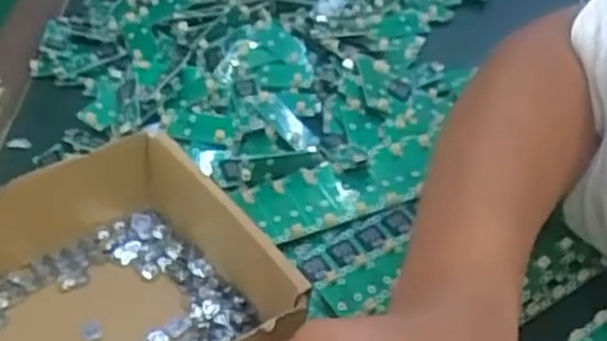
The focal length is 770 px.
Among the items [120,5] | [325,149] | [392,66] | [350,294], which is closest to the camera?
[350,294]

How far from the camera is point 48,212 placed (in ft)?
1.29

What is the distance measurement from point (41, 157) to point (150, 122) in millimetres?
70

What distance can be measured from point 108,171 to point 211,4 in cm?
20.4

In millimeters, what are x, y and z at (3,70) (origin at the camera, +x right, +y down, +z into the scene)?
(-209, -70, 532)

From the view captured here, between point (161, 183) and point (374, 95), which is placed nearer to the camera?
point (161, 183)

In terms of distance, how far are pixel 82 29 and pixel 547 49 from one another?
0.33 metres

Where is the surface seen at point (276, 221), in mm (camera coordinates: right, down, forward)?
(-15, 28, 419)

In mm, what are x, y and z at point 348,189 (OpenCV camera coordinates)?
(25, 11, 436)

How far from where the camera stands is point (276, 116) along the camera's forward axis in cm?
47.9

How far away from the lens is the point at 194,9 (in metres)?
0.56

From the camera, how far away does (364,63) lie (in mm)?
510

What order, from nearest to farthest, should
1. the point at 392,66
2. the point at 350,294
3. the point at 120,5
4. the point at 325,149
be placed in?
the point at 350,294, the point at 325,149, the point at 392,66, the point at 120,5

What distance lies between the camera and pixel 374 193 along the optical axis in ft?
1.42

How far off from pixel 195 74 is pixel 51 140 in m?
0.10

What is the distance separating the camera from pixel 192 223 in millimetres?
396

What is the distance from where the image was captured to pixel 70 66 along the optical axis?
0.53 meters

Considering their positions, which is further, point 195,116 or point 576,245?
point 195,116

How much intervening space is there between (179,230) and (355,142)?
0.407ft

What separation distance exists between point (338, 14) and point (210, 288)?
0.849 feet

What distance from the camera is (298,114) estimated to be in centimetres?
48.8

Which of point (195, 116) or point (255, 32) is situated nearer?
point (195, 116)

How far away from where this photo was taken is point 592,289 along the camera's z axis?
401 millimetres
